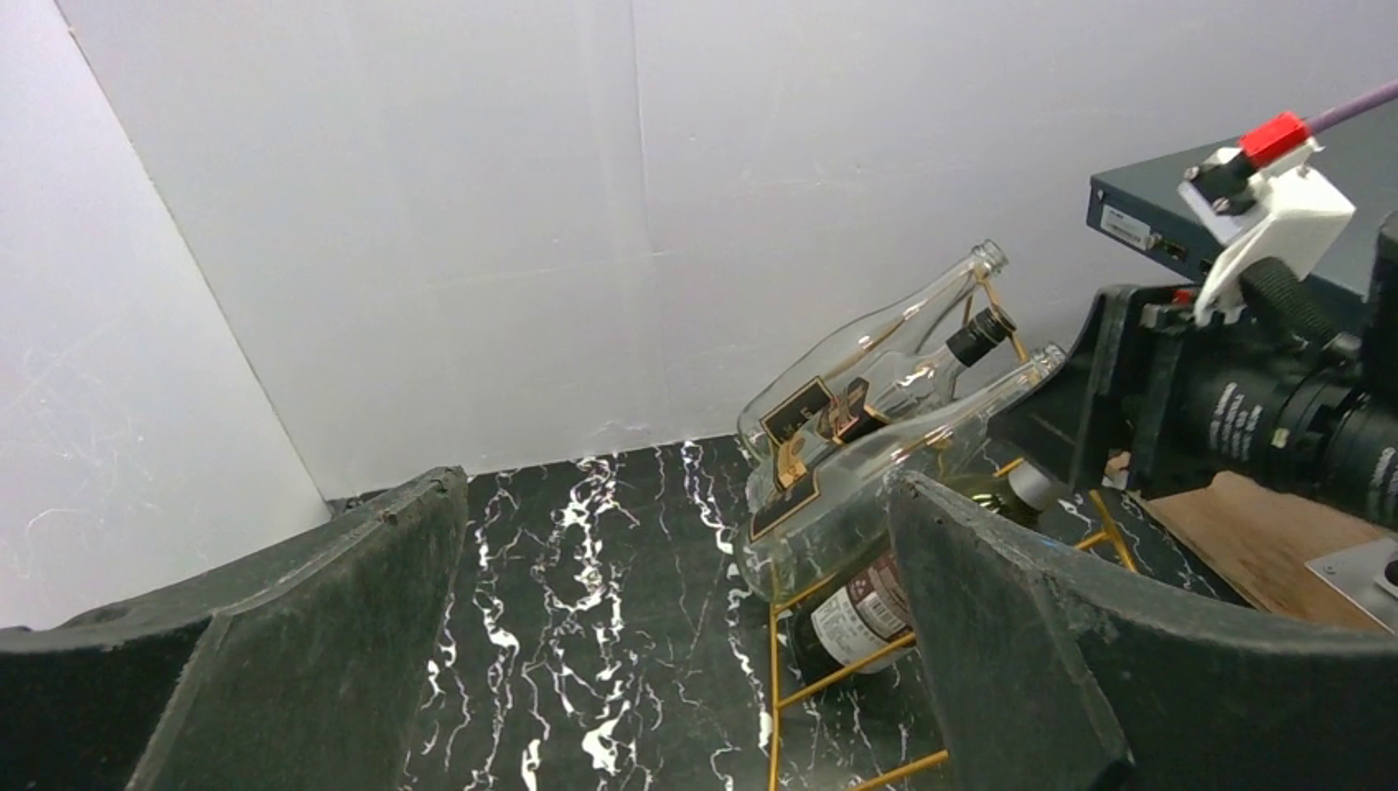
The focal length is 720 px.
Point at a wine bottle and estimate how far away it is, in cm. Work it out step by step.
Location: (808, 536)
Edge pixels: (749, 583), (1056, 347)
Span in pixels = √((1056 − 749)² + (583 − 347)²) = 387 px
True span ≈ 29.4 cm
Depth = focal length × true span / span in pixels = 720 × 29.4 / 387 = 54.7 cm
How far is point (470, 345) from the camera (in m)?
0.73
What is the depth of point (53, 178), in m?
0.49
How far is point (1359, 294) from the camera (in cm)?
39.2
